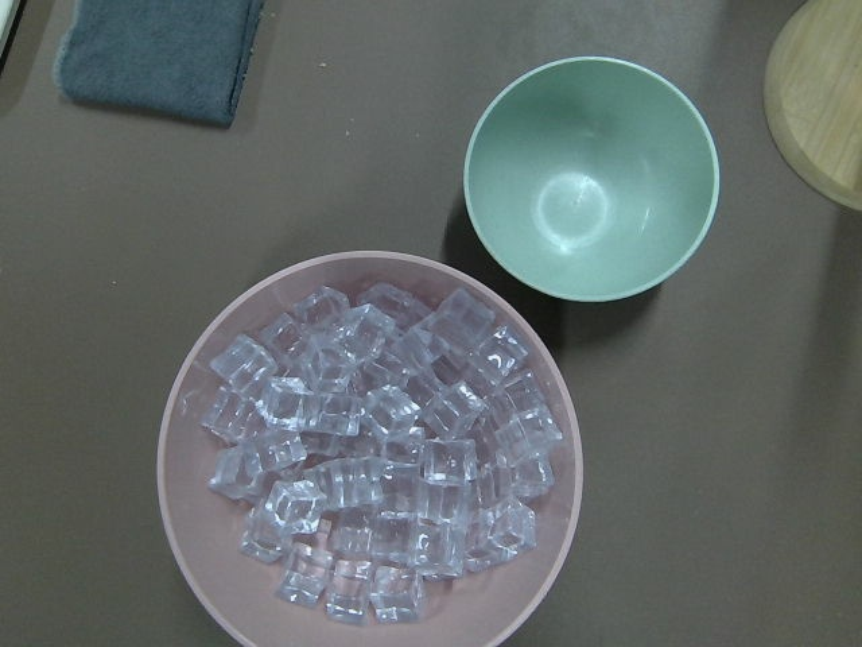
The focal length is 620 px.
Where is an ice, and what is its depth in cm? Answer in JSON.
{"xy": [396, 587], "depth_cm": 32.4}
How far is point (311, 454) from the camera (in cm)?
33.1
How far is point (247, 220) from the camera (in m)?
0.405
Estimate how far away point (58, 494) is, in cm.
39.6
